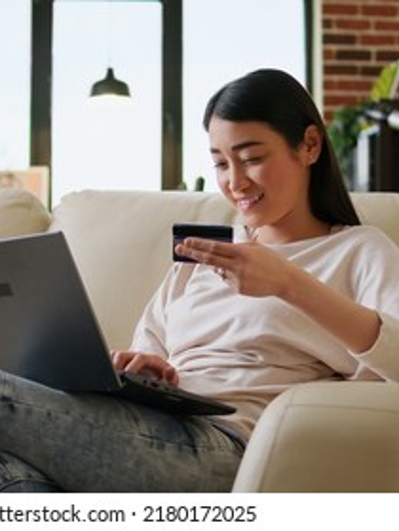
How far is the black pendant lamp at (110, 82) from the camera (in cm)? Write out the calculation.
Edge pixels: (89, 94), (130, 94)
Physical span ≈ 20.3 cm
Apparent span = 130 - 89 = 41 px
Focal length ≈ 1130 px
Depth = focal length * physical span / apparent span = 1130 * 20.3 / 41 = 559.5 cm
